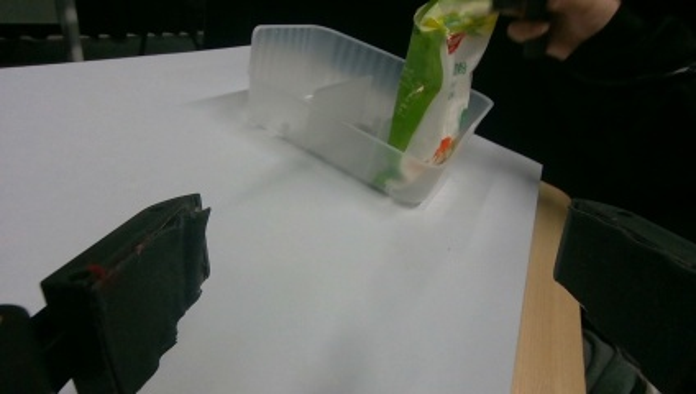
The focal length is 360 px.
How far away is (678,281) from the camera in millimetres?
56

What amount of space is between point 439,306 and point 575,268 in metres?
0.187

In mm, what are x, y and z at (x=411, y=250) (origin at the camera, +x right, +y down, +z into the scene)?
(51, 43, 288)

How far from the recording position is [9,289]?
0.584ft

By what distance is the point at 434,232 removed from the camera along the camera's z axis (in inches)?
12.48

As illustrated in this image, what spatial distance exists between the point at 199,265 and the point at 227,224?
18.2cm

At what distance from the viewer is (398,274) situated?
26.1 cm

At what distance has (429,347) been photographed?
0.219 metres

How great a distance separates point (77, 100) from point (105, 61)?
4.21 inches

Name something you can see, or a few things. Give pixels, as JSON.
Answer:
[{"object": "container", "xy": [329, 107]}]

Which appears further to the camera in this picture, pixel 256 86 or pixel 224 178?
pixel 256 86

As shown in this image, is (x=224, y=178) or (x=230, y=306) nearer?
(x=230, y=306)

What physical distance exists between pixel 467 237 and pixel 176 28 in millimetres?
2515

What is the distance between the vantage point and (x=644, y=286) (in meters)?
0.060

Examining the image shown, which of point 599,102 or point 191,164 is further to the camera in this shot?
point 599,102

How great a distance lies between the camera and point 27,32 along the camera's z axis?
1595 millimetres

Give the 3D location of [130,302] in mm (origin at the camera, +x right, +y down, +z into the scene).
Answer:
(-37, 18, 61)

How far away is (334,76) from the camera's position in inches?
17.82
